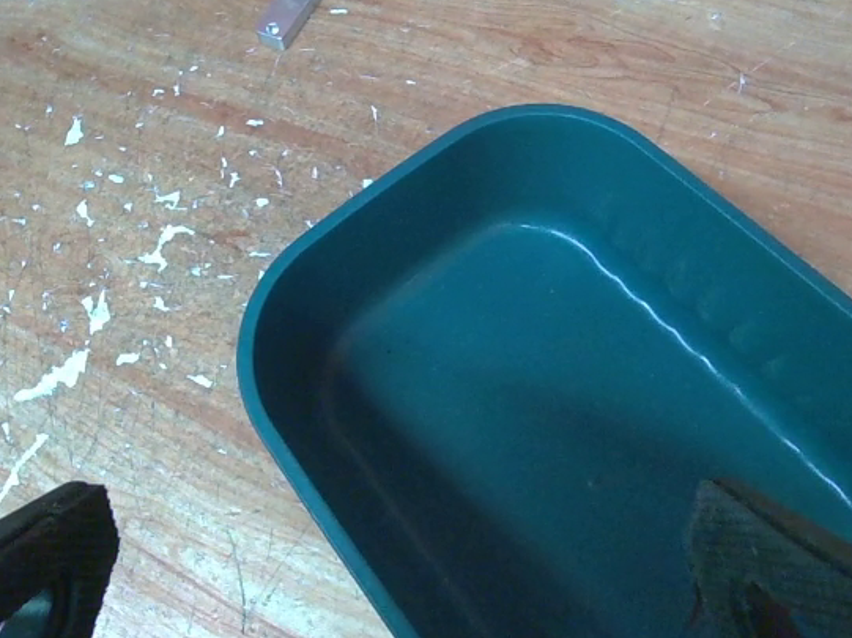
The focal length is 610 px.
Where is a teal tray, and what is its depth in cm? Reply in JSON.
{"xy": [503, 363], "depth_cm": 25.0}
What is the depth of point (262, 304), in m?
0.200
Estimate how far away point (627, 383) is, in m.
0.242
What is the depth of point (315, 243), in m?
0.210
